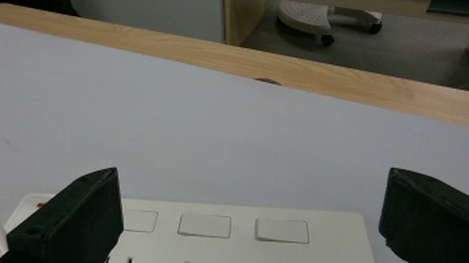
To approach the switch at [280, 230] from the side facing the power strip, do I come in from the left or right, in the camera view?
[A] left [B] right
A
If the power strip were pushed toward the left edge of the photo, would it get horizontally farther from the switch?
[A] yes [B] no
A
